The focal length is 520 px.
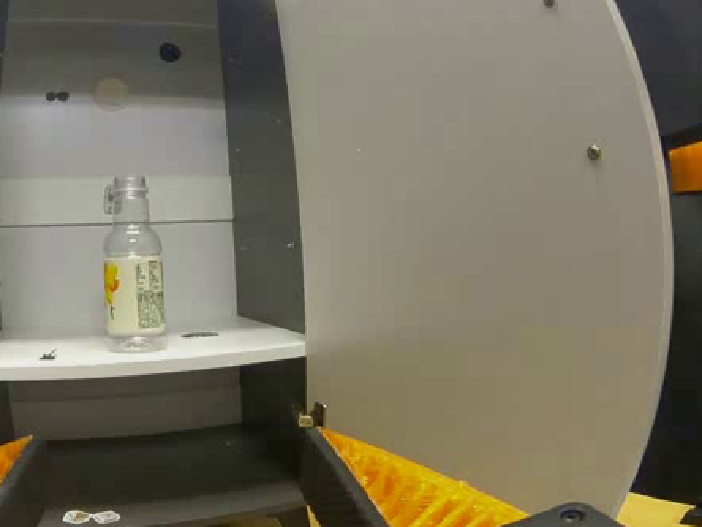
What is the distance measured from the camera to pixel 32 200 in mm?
567

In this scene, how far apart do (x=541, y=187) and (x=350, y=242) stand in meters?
0.199

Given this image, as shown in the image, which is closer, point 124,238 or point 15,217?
point 124,238

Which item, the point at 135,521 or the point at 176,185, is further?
the point at 176,185

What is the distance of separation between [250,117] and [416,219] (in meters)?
0.357

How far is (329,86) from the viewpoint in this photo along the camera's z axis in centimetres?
43.7

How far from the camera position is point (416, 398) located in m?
0.369

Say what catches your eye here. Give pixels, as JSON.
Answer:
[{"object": "clear bottle", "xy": [133, 263]}]

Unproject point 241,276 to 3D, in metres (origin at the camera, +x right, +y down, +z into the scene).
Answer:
(-0.156, 0.021, 0.710)

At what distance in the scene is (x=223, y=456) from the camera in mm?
590

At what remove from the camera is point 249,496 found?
0.489 metres

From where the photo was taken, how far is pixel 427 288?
1.175ft

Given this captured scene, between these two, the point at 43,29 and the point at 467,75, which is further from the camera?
the point at 43,29

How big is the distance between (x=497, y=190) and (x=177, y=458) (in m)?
0.520

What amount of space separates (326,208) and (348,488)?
0.367 m

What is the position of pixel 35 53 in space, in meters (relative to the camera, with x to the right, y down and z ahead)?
(-0.434, -0.346, 0.560)

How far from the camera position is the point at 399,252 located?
383 millimetres

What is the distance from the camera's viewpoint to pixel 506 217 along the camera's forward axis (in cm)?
29.5
